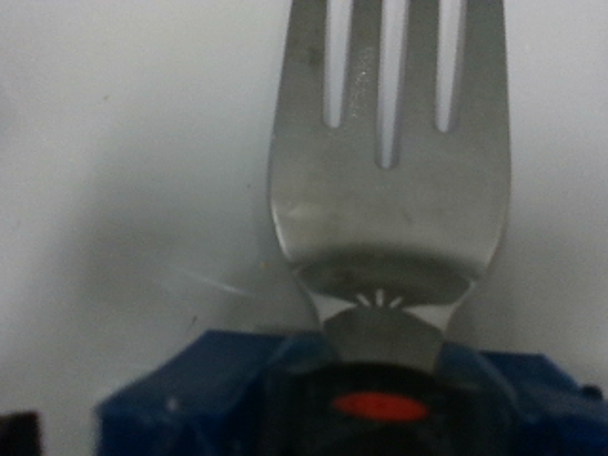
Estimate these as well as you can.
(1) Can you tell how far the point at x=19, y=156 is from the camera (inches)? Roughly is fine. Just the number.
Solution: 4
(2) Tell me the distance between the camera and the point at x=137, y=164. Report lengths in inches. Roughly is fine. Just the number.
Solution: 4
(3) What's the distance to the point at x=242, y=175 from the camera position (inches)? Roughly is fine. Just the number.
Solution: 4
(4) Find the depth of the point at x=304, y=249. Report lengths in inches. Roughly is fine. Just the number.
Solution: 4
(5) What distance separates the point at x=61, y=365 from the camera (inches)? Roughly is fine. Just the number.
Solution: 4
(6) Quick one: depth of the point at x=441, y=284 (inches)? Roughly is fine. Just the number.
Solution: 4
